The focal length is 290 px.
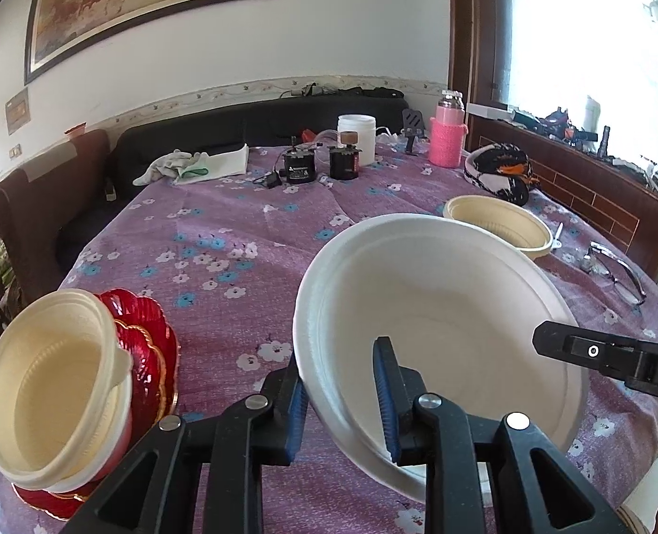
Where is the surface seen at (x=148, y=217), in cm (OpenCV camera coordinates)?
(-32.5, -9.0, 44.7)

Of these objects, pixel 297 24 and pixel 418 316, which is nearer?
pixel 418 316

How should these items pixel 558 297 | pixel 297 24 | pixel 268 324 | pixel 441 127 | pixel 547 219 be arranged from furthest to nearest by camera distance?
pixel 297 24 → pixel 441 127 → pixel 547 219 → pixel 268 324 → pixel 558 297

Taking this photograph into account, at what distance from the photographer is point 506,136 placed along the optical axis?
1.094 meters

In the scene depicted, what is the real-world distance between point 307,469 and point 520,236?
0.379 metres

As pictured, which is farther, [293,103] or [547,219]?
[293,103]

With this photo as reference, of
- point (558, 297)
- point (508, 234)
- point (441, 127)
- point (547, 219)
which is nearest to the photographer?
point (558, 297)

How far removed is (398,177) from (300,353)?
51.0 centimetres

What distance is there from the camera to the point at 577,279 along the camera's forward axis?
278 mm

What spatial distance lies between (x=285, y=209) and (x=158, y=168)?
42.1 centimetres

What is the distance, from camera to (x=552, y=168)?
87.3 cm

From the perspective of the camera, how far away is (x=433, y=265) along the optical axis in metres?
0.167

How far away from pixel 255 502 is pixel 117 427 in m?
0.115

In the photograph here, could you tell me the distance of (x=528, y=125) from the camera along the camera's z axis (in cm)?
100.3

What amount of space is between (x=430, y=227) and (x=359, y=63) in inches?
73.78

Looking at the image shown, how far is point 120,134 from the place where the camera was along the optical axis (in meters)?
1.397

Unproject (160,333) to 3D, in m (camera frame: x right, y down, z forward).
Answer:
(-0.127, 0.049, 0.189)

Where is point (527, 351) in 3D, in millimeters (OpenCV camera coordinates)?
(117, 50, 137)

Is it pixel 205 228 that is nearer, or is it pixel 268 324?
pixel 268 324

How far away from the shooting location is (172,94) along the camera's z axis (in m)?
1.389

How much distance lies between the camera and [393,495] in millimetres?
127

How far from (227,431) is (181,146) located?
1.717 metres

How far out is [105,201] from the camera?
4.067 feet
